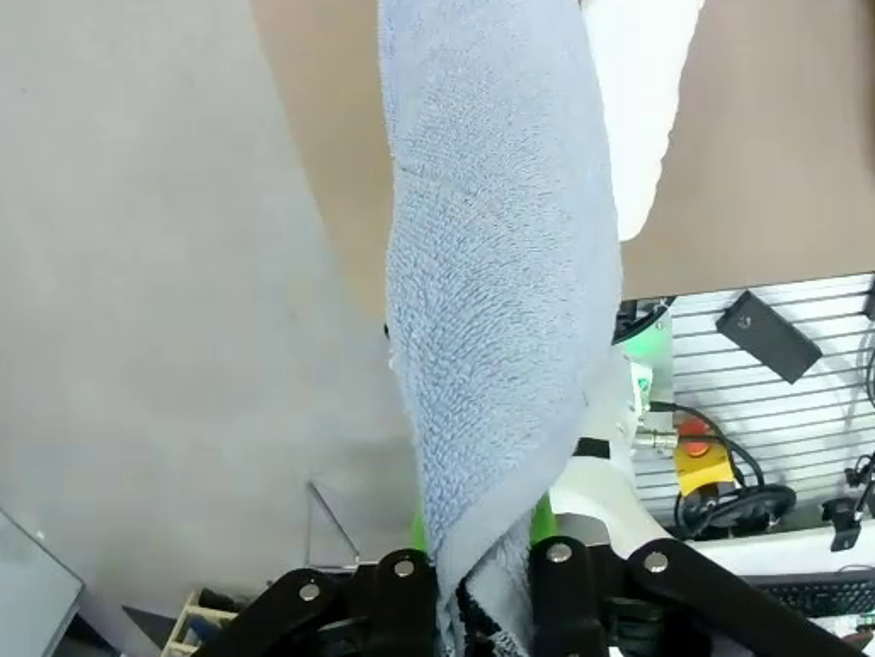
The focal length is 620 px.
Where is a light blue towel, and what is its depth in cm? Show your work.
Pixel: (503, 245)
Edges: (388, 296), (618, 288)
Span in pixels = sqrt((618 - 388)^2 + (296 - 288)^2) = 230 px
Actual span ≈ 5.5 cm
Distance from the camera = focal length * actual span / span in pixels = 620 * 5.5 / 230 = 14.8 cm
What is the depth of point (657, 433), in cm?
71.0
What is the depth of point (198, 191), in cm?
152.1
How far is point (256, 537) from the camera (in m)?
2.394
